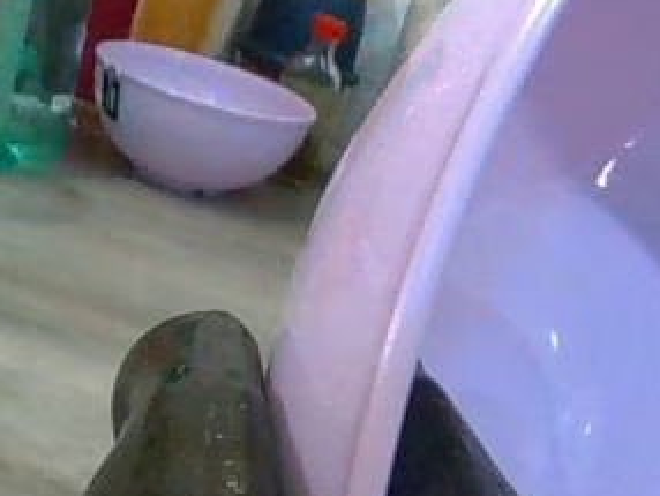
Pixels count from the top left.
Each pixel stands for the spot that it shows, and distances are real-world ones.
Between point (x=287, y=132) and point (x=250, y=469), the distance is 48.1 cm.
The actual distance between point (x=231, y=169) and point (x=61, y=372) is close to 23.9 cm.
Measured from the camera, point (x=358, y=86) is 66.9 cm away.
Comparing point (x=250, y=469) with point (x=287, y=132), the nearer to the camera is point (x=250, y=469).
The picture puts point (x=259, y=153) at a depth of 53.6 cm.
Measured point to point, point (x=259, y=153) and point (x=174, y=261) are 10.1 cm apart.
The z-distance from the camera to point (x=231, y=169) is 54.0 cm.
